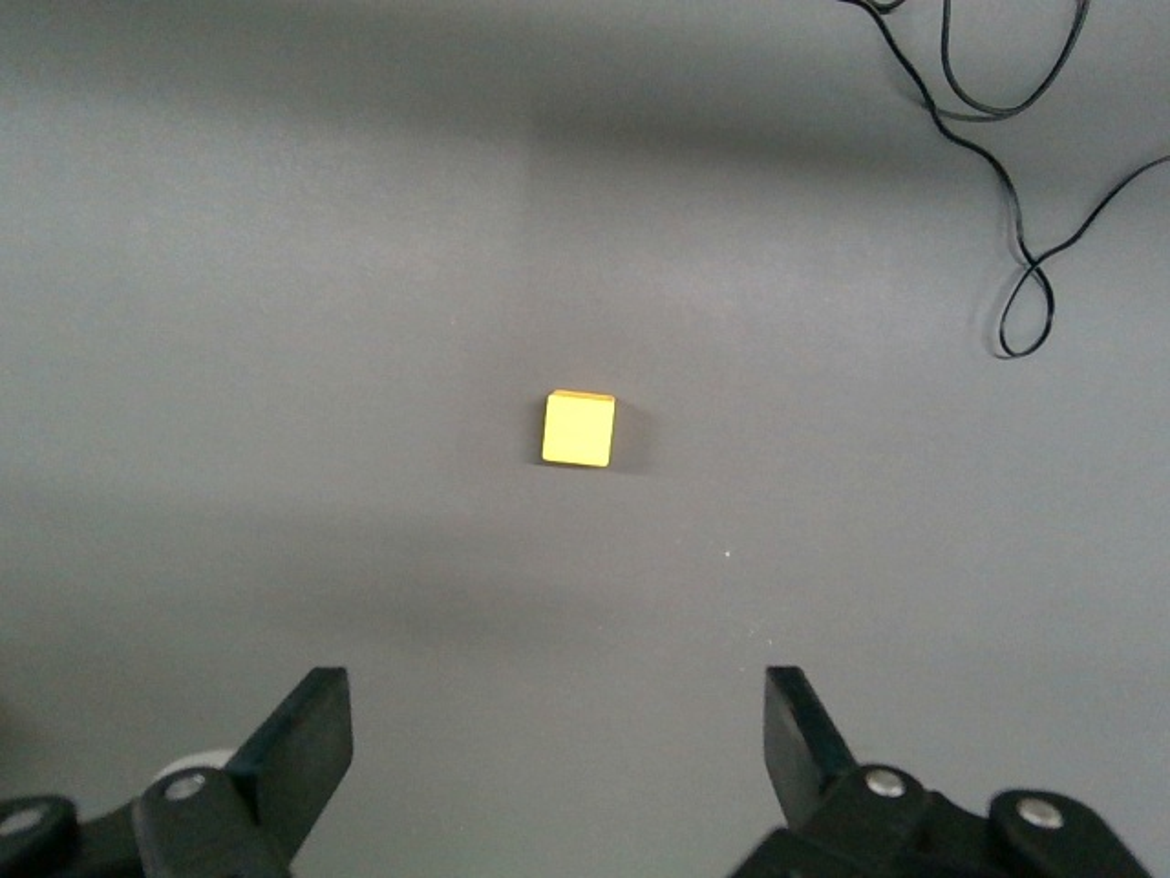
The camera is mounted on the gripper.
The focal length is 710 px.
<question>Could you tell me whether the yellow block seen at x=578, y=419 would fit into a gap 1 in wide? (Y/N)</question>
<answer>N</answer>
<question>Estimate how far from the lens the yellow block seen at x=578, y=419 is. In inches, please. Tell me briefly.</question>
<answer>The camera is 20.9 in from the yellow block seen at x=578, y=419.</answer>
